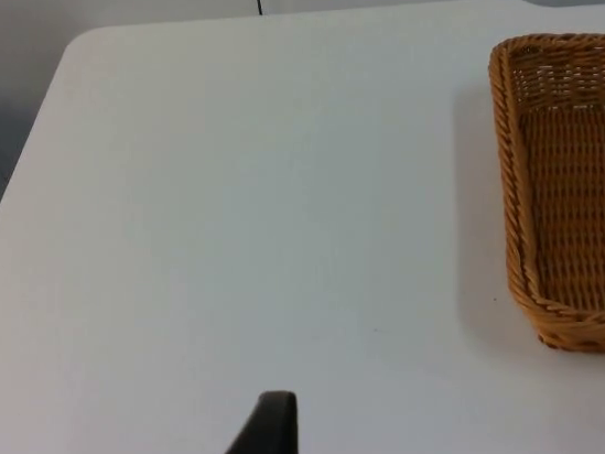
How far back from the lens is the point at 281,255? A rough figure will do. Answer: approximately 52 cm
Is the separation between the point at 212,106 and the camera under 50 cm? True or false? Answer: false
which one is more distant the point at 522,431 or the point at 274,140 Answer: the point at 274,140
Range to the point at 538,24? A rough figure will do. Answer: approximately 70 cm
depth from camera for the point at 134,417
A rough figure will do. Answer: approximately 44 cm
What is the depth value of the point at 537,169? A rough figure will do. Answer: approximately 54 cm
